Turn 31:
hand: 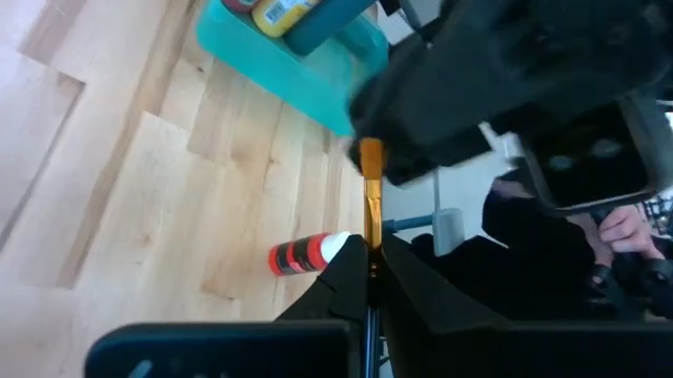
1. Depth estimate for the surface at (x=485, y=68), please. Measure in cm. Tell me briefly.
Looks like 9.2 centimeters.
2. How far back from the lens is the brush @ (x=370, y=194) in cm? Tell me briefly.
9.9 centimeters.
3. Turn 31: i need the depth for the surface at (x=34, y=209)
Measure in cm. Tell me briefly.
22.8 centimeters or so.
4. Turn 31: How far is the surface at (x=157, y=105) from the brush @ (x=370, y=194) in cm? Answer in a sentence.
I'd say 28.3 centimeters.
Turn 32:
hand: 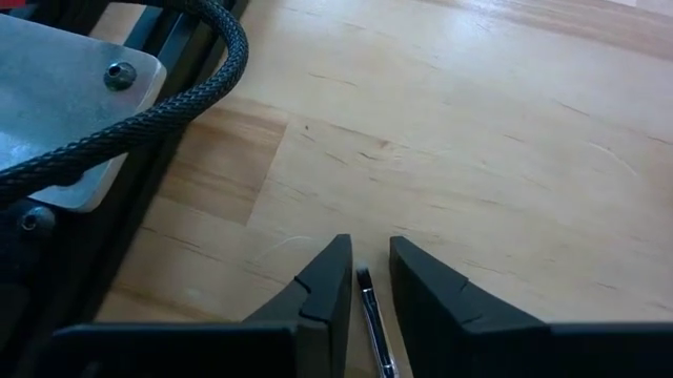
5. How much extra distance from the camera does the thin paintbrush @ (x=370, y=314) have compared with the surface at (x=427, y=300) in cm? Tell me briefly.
Just about 3.0 centimeters.
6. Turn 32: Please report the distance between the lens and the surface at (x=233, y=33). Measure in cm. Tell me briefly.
Roughly 9.5 centimeters.
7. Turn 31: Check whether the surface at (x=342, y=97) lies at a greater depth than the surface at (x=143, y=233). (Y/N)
Y
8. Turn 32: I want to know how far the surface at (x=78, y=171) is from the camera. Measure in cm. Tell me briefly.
Estimated at 7.3 centimeters.
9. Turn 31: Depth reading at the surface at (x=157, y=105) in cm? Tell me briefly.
Estimated at 30.7 centimeters.
